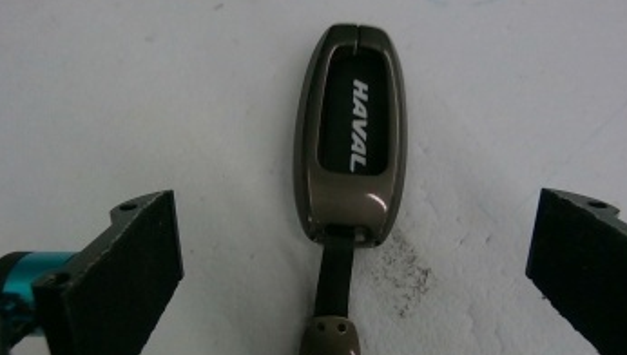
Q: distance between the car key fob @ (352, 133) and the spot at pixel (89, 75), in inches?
4.4 inches
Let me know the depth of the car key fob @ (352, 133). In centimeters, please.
14.4 centimeters
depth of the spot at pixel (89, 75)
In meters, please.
0.162 meters
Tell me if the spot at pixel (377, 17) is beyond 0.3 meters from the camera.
nope
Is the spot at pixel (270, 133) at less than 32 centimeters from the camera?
yep
